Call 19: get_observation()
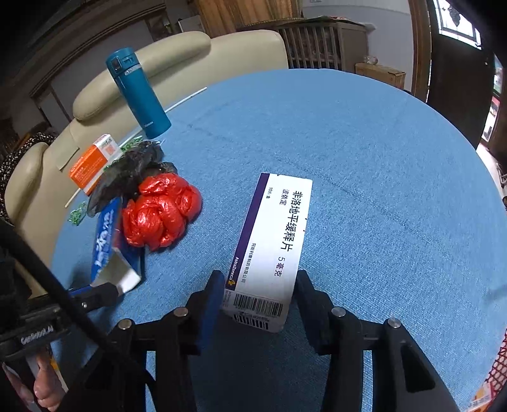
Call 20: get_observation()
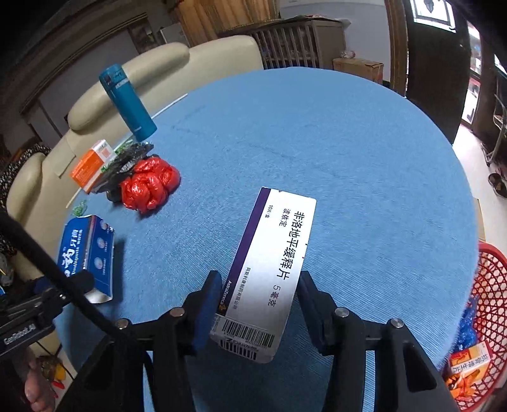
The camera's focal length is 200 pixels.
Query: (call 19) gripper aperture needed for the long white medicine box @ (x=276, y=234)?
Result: 4cm
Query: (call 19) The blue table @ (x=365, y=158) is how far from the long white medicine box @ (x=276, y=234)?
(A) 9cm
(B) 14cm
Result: (B)
